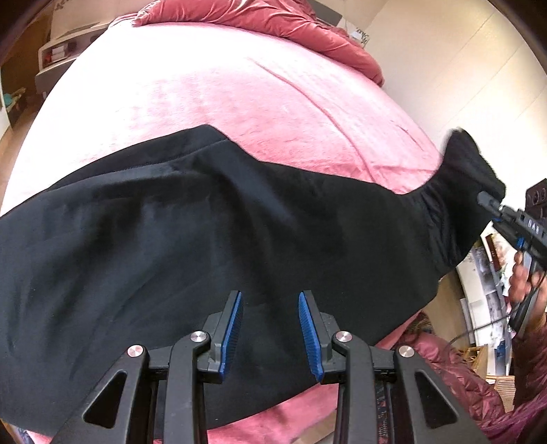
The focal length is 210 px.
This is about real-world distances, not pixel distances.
The distance separating the spot at pixel (385,247) and the spot at pixel (347,323) is roughly 11.4 cm.
The estimated depth of the spot at pixel (346,388) from the camera is 4.9 cm.
The spot at pixel (250,122) lies at a distance from the spot at pixel (382,260) of about 24.6 cm.
Of the pair the spot at pixel (385,247) and the spot at pixel (323,289), the one farther out is the spot at pixel (385,247).
The distance of the spot at pixel (346,388) from the spot at pixel (382,153) is about 46.3 cm.
The image puts the spot at pixel (382,260) at a depth of 23.3 cm.
